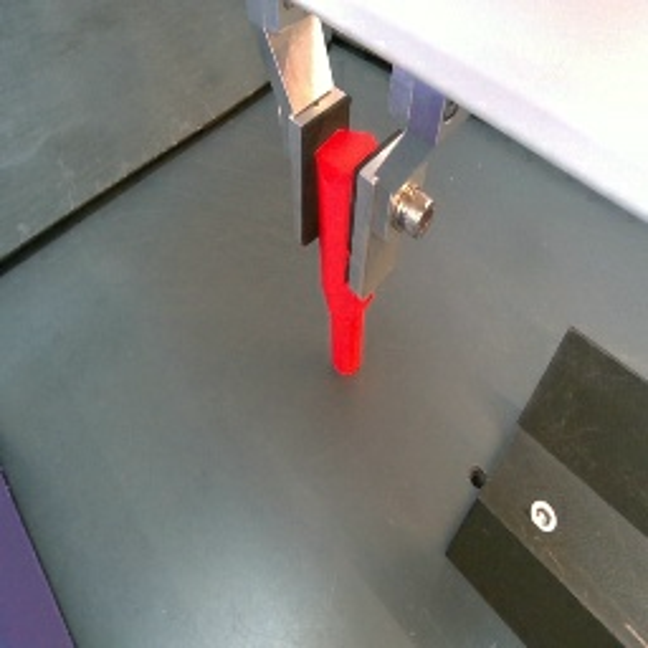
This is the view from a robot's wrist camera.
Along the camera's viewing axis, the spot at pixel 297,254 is 250 mm out.
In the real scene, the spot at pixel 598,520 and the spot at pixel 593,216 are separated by 163 mm, point to point.
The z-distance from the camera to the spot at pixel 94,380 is 209 mm.
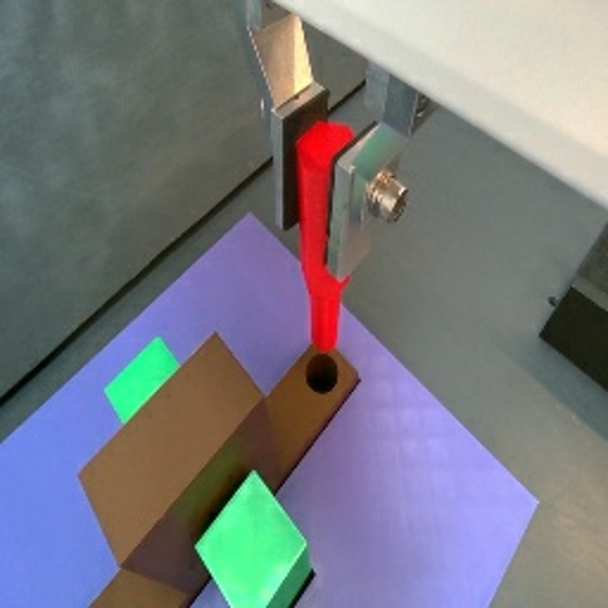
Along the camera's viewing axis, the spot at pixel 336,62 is 423 mm out.
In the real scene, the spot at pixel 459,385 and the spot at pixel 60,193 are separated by 333 mm, point to point.
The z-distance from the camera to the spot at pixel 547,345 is 283 mm.
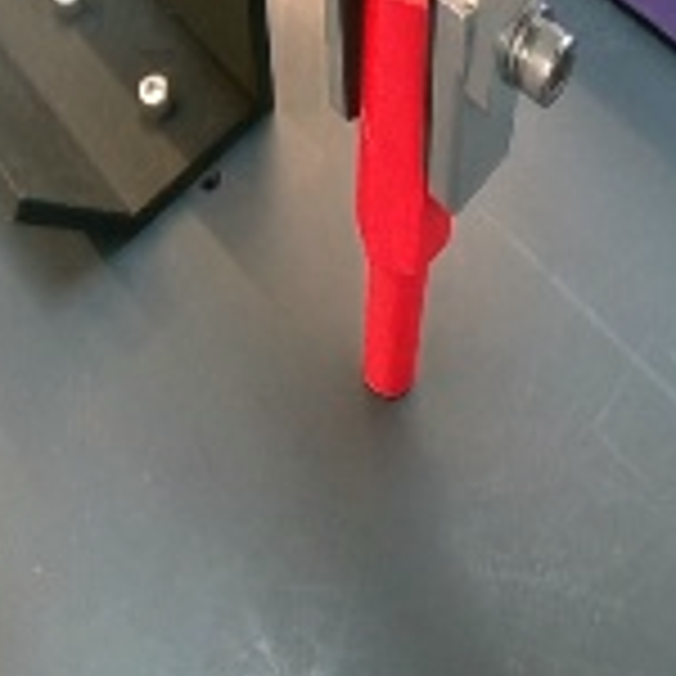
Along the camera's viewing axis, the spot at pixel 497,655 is 176 mm out.
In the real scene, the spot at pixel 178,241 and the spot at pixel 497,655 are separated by 129 mm, point to point.
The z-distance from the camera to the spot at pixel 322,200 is 226 mm.
